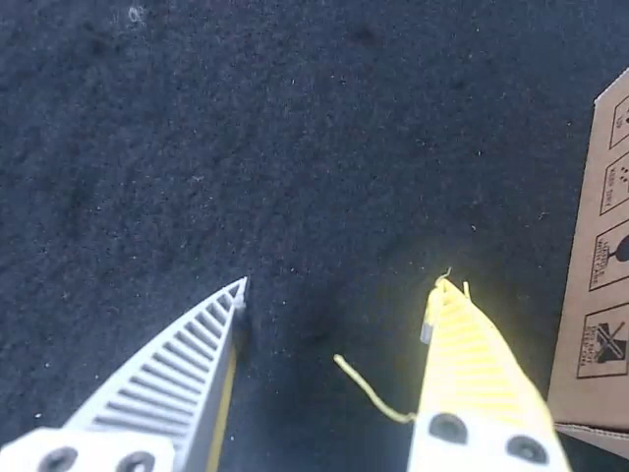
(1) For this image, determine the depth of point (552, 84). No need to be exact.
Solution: 233 mm
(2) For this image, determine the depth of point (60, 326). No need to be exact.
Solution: 174 mm
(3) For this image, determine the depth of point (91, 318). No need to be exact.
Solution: 176 mm
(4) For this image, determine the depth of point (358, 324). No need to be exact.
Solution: 179 mm
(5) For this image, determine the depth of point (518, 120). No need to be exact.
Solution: 223 mm
